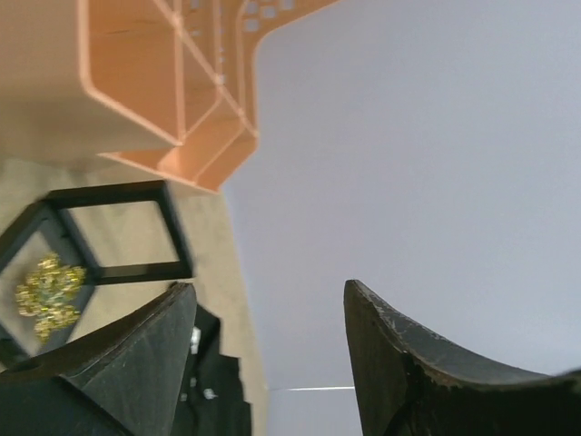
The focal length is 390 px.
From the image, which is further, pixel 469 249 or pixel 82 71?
pixel 469 249

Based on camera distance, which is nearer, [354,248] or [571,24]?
[571,24]

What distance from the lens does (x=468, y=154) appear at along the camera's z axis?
1.982ft

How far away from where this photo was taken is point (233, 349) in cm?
62.1

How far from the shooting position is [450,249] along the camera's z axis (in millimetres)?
707

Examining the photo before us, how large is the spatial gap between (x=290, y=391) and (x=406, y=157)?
662 mm

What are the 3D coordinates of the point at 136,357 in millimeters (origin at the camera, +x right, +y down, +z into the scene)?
(-35, 32, 88)

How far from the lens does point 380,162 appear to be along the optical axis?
2.023 feet

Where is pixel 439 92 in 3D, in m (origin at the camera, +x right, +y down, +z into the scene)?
(0.212, -0.178, 0.553)

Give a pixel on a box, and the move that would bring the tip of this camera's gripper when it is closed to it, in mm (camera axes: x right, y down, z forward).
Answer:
[126,272], offset (-97, 8, 100)

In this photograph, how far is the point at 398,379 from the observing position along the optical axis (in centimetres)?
7.9

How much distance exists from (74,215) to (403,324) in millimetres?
221

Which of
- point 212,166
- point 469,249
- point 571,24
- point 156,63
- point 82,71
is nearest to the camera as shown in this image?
point 82,71

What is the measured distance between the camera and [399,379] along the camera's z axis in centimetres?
7.8

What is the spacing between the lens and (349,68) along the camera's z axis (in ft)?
1.77

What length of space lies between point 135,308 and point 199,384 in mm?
156

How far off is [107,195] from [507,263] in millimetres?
723

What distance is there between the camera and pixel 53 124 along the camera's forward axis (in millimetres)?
146

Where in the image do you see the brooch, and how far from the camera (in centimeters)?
[50,292], 20.1 centimeters
